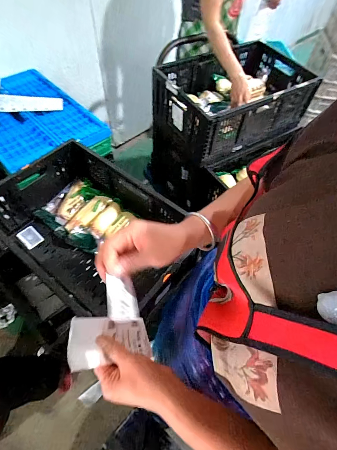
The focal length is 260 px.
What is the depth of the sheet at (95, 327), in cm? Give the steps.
Edge pixels: (67, 347), (146, 332)
Physical size ≈ 11.5 cm
Size in pixels = √((146 - 67)² + (347 - 332)²) = 80 px
Depth = focal length · physical size / size in pixels = 260 · 11.5 / 80 = 37.4 cm
